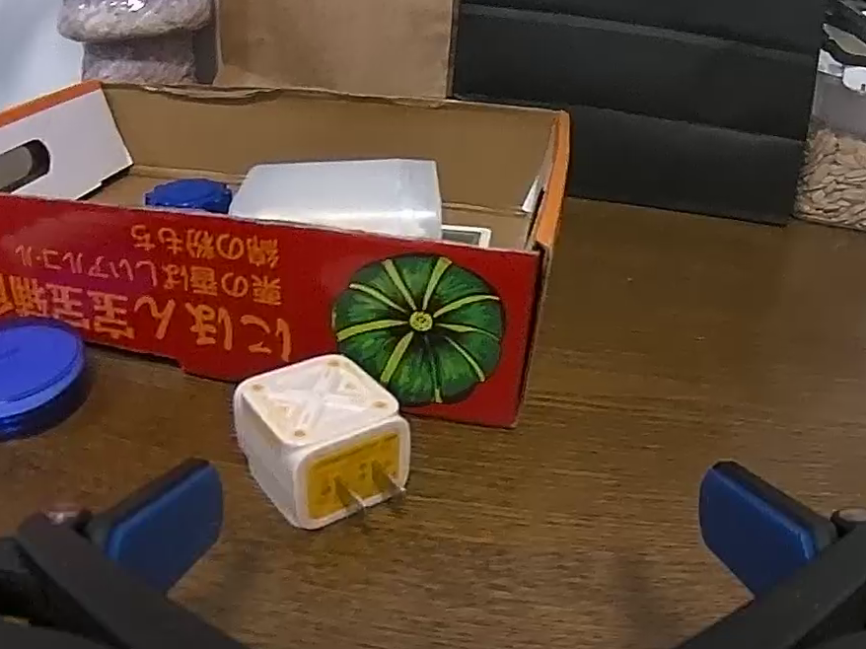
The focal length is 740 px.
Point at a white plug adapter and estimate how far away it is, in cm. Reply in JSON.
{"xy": [320, 438], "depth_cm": 20.0}
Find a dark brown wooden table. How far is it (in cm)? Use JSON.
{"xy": [709, 400], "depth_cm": 28.9}
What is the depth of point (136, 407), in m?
0.255
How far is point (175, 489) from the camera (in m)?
0.109
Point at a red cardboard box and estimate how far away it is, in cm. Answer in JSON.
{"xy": [226, 312], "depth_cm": 25.7}
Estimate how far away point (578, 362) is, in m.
0.311
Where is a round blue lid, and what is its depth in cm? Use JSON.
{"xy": [7, 379], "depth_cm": 23.5}
